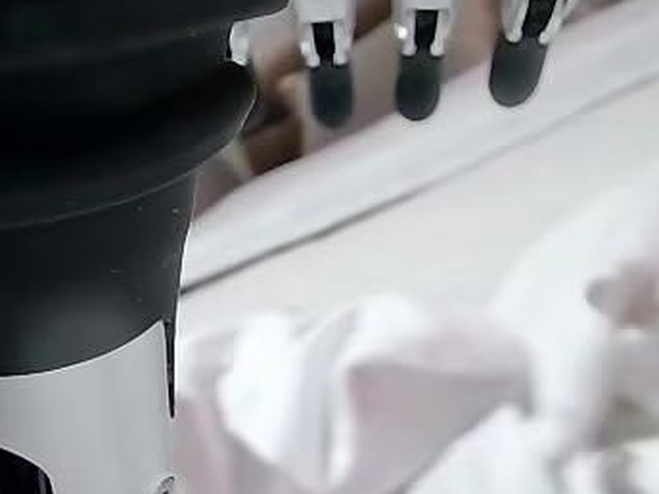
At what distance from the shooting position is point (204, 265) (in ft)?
2.393

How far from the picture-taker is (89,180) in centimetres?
5.9

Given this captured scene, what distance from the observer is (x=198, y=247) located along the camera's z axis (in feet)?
2.592

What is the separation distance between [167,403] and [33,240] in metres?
0.035

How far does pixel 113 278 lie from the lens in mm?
71

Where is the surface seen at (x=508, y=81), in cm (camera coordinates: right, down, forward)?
(4.8, -4.5, 16.4)

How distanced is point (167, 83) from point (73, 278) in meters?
0.024

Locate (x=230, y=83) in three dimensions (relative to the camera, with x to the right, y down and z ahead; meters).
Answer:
(-0.011, -0.019, 0.069)

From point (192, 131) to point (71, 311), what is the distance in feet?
0.079

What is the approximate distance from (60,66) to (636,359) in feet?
0.504

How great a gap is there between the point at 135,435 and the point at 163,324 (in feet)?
0.052

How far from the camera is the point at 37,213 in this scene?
5.8 centimetres

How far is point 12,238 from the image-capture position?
0.059 m

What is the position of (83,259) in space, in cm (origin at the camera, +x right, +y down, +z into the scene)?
(-2.7, 0.1, 6.6)

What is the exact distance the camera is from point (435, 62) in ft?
0.584

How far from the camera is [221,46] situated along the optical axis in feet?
0.219

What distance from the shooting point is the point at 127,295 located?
7.3 cm
